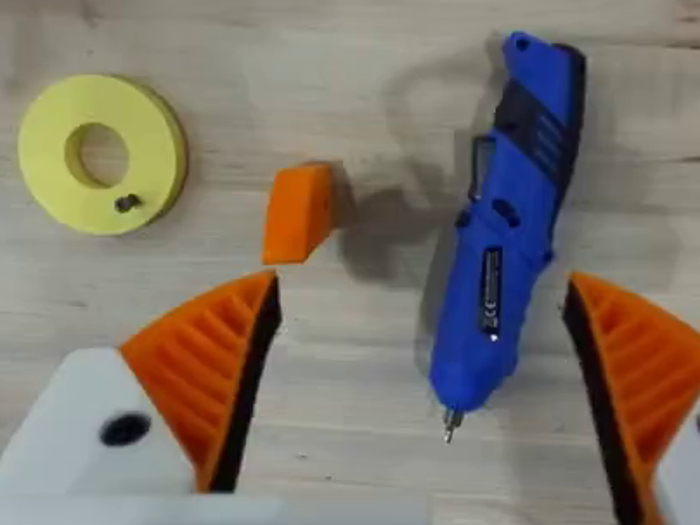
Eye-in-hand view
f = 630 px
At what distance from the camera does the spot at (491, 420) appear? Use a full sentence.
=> Relative to the camera, the spot at (491, 420) sits at a depth of 0.391 m.
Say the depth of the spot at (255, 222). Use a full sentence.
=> In camera coordinates, the spot at (255, 222) has a depth of 0.379 m.
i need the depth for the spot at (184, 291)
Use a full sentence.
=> The distance from the camera to the spot at (184, 291) is 0.394 m.
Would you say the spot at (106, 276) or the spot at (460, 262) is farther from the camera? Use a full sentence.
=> Checking the spot at (106, 276) against the spot at (460, 262), the farther from the camera turns out to be the spot at (106, 276).
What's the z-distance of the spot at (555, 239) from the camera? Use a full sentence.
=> The estimated depth of the spot at (555, 239) from the camera is 0.361 m.
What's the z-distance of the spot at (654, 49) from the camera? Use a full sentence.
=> Looking through the camera, the spot at (654, 49) is about 0.330 m away.
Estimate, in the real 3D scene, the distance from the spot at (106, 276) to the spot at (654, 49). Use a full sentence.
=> distance from the spot at (106, 276) to the spot at (654, 49) is roughly 0.342 m
